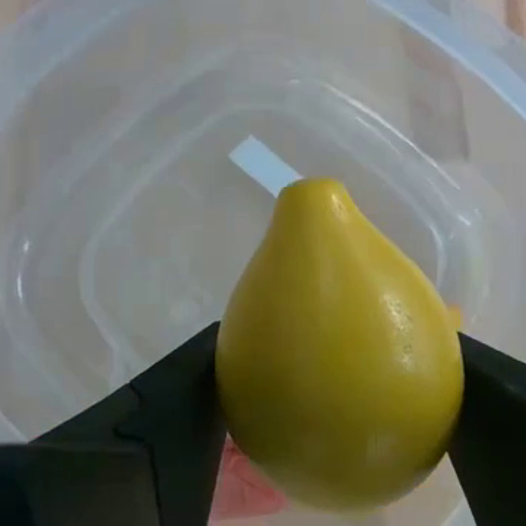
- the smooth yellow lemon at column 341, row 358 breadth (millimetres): 46
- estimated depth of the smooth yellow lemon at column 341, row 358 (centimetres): 7
